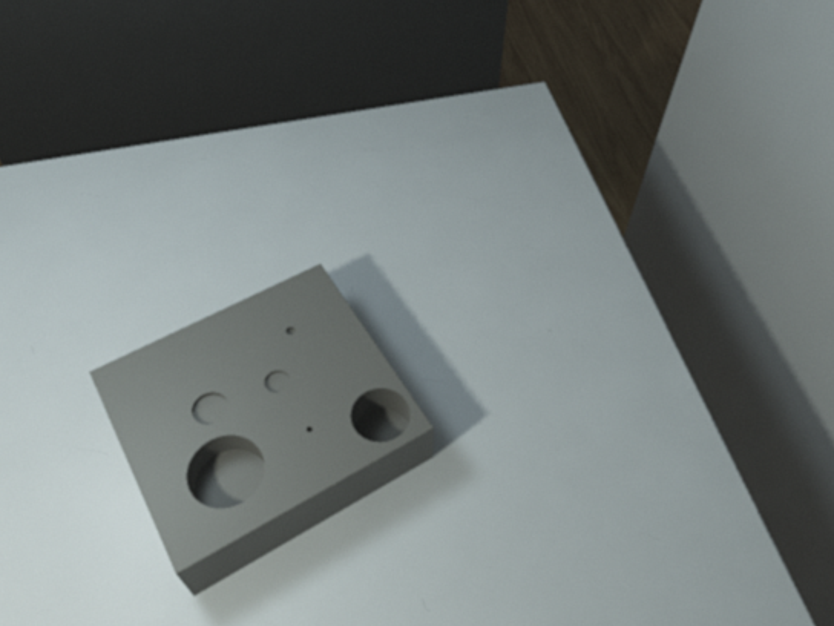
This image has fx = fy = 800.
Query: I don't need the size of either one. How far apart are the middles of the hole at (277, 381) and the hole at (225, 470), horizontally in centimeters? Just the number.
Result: 7.5
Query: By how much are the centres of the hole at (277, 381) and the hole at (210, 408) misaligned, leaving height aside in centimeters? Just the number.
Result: 5.1
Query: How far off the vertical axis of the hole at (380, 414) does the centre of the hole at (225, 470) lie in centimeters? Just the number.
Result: 11.3
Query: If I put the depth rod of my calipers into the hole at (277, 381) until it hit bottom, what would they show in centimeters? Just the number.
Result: 0.4
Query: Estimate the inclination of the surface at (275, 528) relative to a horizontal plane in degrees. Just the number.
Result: 90
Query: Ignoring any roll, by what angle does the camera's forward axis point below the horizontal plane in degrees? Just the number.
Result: 56
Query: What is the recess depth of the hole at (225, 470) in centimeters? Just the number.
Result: 2.4
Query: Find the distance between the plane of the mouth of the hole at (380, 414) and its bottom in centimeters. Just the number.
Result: 3.2
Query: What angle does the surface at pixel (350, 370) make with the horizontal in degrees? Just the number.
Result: 0
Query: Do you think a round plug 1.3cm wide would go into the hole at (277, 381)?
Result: Yes
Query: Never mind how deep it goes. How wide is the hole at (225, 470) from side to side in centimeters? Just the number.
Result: 5.3
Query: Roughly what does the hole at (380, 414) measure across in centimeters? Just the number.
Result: 4.3
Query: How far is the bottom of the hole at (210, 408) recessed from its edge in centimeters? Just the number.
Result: 0.5
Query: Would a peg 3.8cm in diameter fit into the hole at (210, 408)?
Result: No
